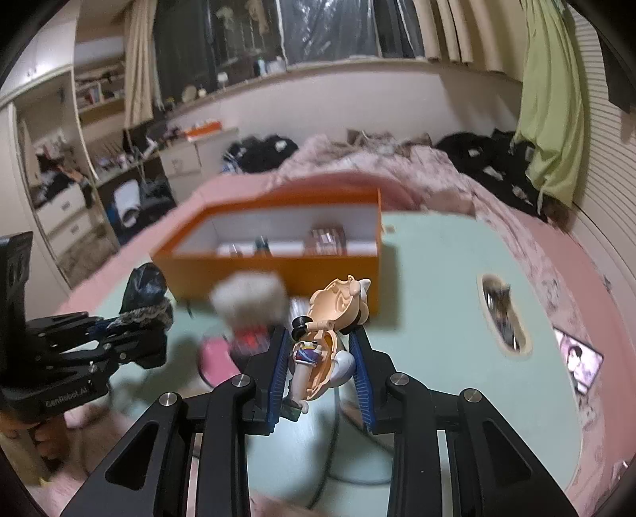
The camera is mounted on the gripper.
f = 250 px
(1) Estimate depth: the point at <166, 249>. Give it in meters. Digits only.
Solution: 0.254
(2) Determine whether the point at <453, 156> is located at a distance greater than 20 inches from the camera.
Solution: yes
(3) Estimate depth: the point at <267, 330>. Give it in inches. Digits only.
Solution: 7.2
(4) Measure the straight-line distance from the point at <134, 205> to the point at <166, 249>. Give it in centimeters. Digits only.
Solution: 156.2
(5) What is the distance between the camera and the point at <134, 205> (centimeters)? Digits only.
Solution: 130.7
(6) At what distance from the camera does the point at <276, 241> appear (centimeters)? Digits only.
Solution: 33.4
